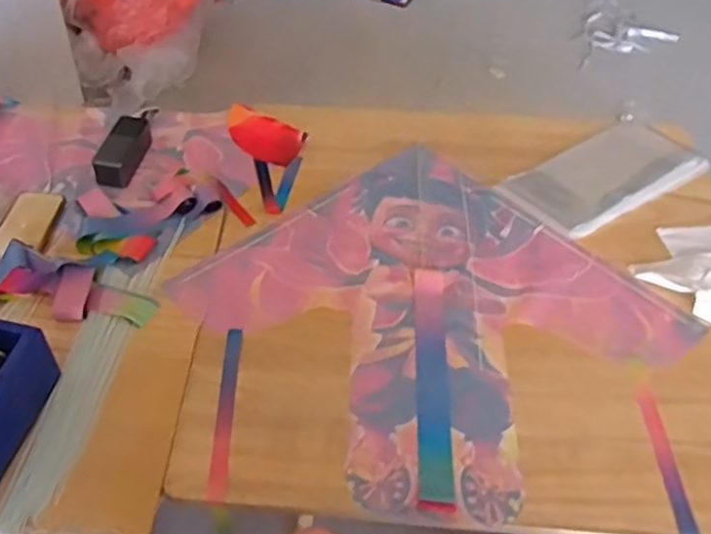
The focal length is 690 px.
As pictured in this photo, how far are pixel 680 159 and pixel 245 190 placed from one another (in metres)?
0.69

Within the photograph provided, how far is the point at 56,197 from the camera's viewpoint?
1026 mm

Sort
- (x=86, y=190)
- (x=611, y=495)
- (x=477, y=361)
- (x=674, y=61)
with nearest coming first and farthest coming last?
(x=611, y=495) < (x=477, y=361) < (x=86, y=190) < (x=674, y=61)

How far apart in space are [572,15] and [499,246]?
1785mm

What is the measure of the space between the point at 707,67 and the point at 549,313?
1807mm

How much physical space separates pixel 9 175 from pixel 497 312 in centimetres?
77.2

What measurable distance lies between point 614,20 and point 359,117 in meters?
1.64

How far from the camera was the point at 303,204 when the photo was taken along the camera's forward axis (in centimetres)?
107.4

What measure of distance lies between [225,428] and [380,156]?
1.809ft

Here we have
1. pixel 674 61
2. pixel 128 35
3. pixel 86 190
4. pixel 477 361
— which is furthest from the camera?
pixel 674 61

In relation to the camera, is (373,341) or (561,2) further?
(561,2)

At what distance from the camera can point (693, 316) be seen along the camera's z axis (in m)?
0.96

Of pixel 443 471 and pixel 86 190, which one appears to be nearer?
pixel 443 471

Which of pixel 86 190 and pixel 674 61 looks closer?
pixel 86 190

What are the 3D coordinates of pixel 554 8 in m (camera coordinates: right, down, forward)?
(0.704, -0.925, 2.537)

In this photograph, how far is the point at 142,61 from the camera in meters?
2.11

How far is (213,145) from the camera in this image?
1.16 m

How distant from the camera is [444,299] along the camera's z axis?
0.97 m

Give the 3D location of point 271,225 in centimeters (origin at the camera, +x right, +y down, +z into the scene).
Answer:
(-12.8, -6.2, 103.9)

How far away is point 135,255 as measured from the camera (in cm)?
94.9

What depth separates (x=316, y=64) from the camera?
2.31 m

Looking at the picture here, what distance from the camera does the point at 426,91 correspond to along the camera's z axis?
2.25m

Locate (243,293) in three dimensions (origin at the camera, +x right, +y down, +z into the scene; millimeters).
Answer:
(-156, 36, 950)
